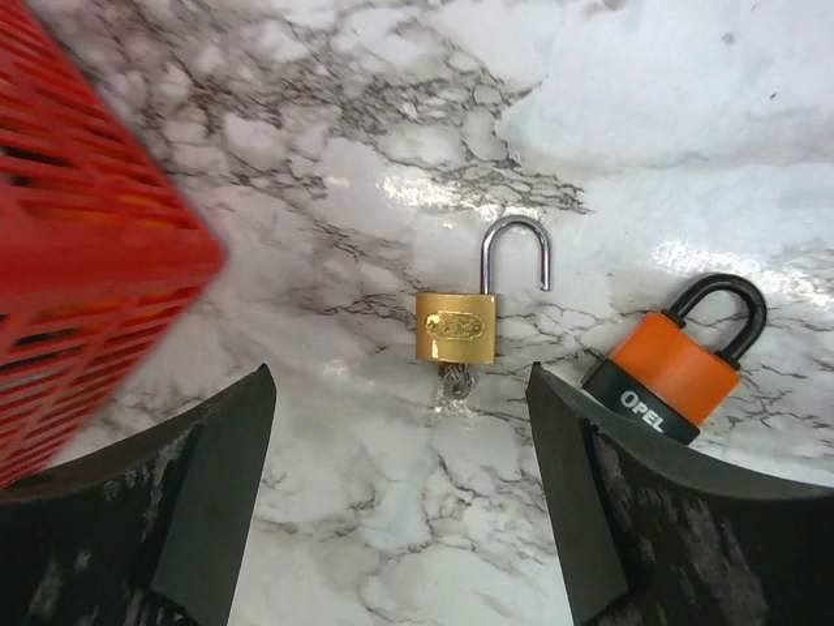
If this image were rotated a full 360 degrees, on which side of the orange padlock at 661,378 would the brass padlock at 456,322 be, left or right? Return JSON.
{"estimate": "left"}
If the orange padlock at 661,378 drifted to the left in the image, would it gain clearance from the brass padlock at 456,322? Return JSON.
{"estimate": "no"}
